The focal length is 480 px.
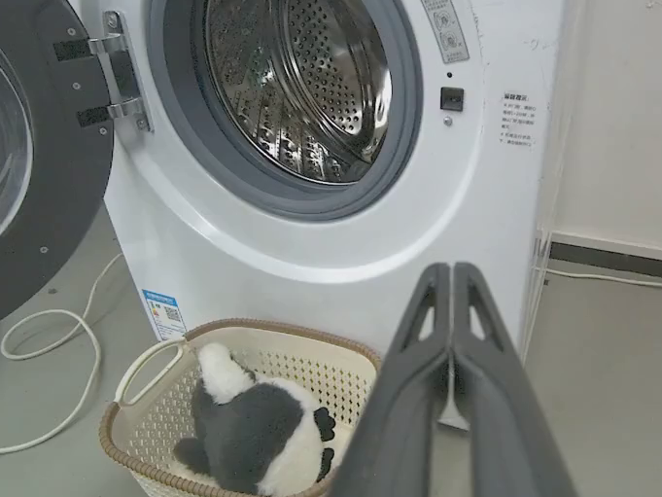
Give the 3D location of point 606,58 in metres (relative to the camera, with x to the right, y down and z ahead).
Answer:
(0.486, -0.344, 0.770)

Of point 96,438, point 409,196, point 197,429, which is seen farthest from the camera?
point 96,438

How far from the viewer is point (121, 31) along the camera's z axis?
61.1 centimetres

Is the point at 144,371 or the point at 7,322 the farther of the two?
the point at 7,322

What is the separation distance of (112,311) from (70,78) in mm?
567

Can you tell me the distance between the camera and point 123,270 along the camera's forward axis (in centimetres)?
116.9

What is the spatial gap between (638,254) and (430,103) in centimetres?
71.4

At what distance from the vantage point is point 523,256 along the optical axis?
461 millimetres

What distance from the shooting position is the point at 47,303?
1.098 m

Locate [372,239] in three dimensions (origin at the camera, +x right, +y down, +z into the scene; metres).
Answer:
(0.050, -0.011, 0.571)

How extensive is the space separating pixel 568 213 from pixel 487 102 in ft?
2.113

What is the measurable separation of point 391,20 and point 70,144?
0.392m

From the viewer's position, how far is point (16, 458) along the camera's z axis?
0.762 meters

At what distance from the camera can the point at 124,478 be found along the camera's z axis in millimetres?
703

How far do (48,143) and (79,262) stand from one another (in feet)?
2.329

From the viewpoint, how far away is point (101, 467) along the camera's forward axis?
2.373ft

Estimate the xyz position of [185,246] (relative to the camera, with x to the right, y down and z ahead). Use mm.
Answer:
(-195, -3, 721)

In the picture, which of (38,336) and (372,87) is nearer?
(372,87)

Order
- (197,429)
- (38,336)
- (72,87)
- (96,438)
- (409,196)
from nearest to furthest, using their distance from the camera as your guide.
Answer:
1. (409,196)
2. (72,87)
3. (197,429)
4. (96,438)
5. (38,336)

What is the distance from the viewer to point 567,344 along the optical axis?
2.589ft

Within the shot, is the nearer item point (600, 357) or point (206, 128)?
point (206, 128)

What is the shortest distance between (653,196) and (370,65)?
0.601 meters

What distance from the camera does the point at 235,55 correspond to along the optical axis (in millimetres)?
708
